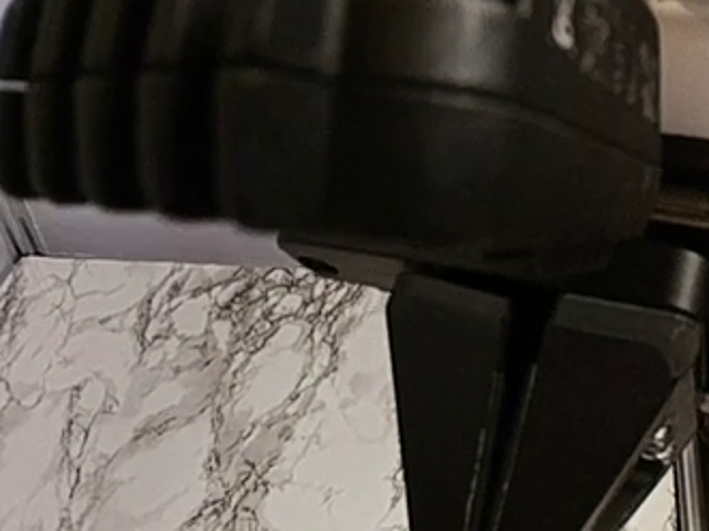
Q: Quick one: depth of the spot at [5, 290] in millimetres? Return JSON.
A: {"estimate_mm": 762}
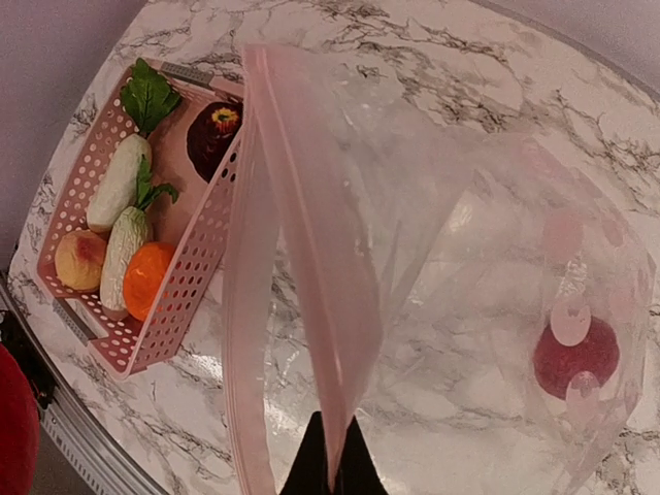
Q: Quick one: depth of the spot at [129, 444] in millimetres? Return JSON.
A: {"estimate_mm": 368}
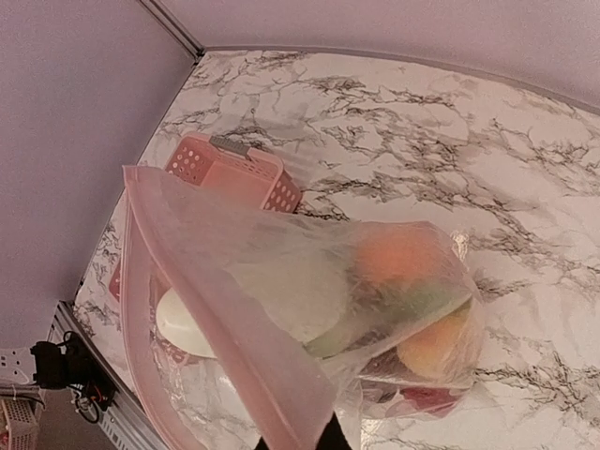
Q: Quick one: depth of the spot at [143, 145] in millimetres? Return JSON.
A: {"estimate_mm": 693}
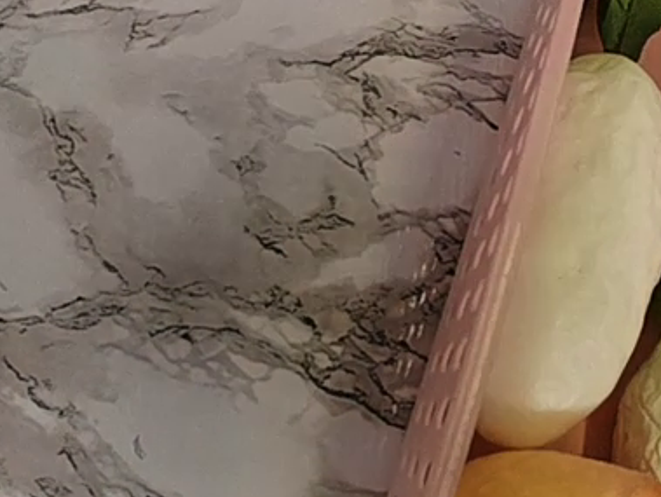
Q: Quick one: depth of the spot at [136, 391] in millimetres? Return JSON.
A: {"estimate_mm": 183}
